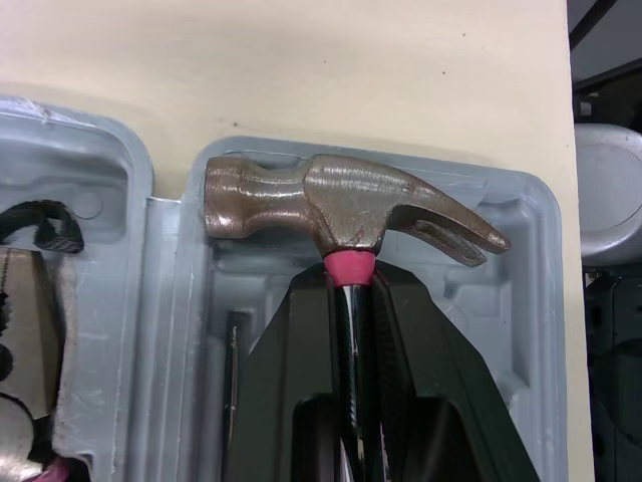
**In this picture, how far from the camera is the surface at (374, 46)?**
Looks like 13.4 centimeters.

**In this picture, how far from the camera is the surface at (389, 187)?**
Looks like 9.5 centimeters.

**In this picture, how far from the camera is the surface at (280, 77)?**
Looks like 12.7 centimeters.

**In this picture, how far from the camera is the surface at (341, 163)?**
Looks like 9.6 centimeters.

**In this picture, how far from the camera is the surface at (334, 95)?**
Looks like 13.0 centimeters.

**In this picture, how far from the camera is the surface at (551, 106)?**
Looks like 14.4 centimeters.

